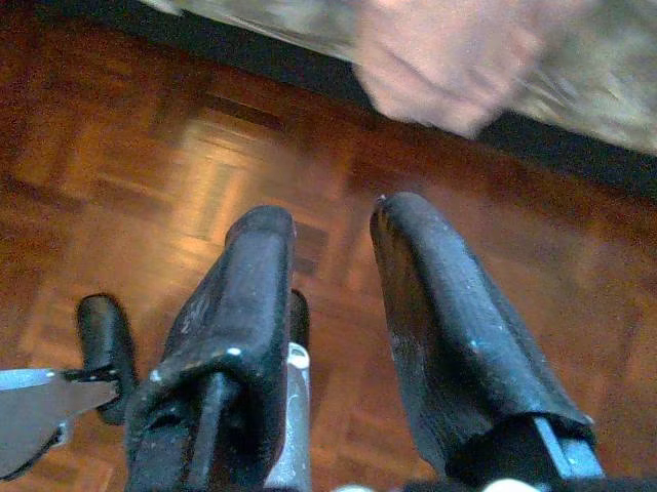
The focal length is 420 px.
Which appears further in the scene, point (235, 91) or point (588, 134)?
point (235, 91)

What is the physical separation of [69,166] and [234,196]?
27.5 centimetres

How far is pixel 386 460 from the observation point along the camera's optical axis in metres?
0.666

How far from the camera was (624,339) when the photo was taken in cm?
68.0

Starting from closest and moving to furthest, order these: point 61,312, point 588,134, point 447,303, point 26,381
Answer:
point 447,303, point 26,381, point 588,134, point 61,312

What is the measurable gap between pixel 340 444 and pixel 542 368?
683 mm

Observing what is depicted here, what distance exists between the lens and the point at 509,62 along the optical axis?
1.292 ft

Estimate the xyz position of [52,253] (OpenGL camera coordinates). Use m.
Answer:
(-0.441, -0.019, -0.666)

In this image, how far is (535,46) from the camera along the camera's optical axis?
0.382m

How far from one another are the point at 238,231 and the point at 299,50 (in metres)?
0.528

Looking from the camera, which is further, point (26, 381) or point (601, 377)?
point (601, 377)

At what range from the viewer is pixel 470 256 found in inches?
2.69

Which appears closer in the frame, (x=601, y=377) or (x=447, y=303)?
(x=447, y=303)

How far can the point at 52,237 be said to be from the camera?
2.185 feet

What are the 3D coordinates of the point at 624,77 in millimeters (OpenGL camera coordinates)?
(310, 170, -415)

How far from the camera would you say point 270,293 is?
0.064m

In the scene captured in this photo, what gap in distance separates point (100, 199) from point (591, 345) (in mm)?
851

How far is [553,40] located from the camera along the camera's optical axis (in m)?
0.377

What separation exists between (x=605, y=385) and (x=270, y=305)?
0.817 metres

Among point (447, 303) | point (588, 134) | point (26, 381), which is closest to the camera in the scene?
point (447, 303)

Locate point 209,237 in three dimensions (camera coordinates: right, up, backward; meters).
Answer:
(-0.183, 0.008, -0.658)

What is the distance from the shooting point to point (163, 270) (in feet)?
2.163

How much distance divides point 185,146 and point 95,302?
0.284 m
